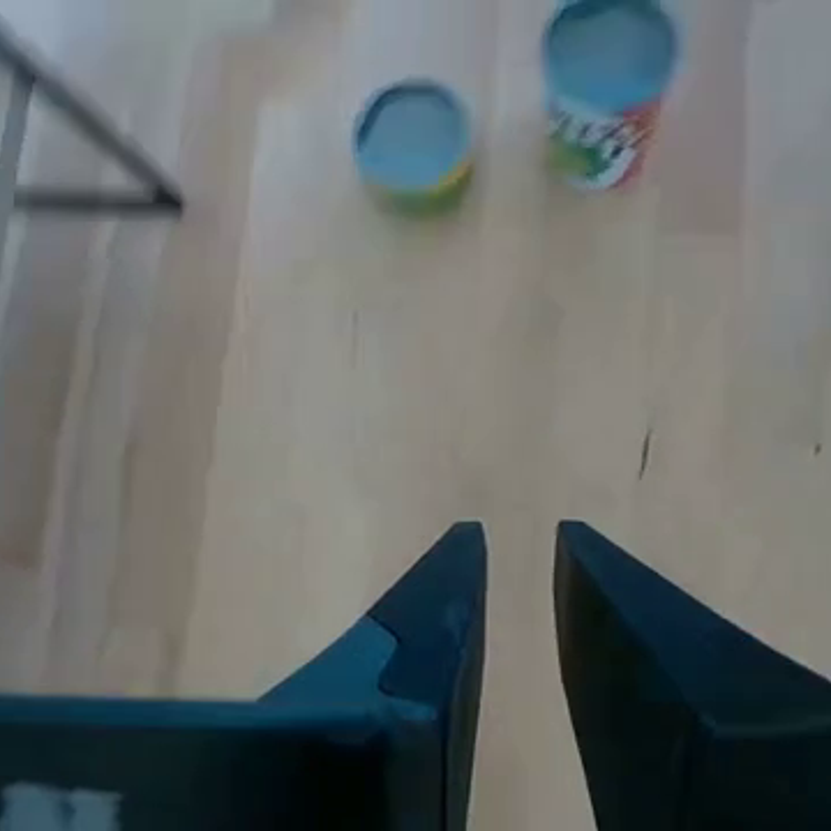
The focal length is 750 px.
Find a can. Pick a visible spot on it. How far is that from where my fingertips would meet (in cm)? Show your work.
Where the fingertips would meet: pixel (514, 554), depth ~ 11.0 cm
Can: pixel (610, 45), depth ~ 35.0 cm
Forward = object depth - fingertip depth = 35.0 - 11.0 = 24.0 cm
Right of the fingertips ~ 6.8 cm
Down from the fingertips ~ -19.7 cm
Distance = sqrt(forward**2 + right**2 + down**2) = sqrt(24.0**2 + 6.8**2 + (-19.7)**2) = 31.8 cm
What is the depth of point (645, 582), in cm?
8.3
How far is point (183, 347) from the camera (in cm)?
43.8
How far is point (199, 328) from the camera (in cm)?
43.9
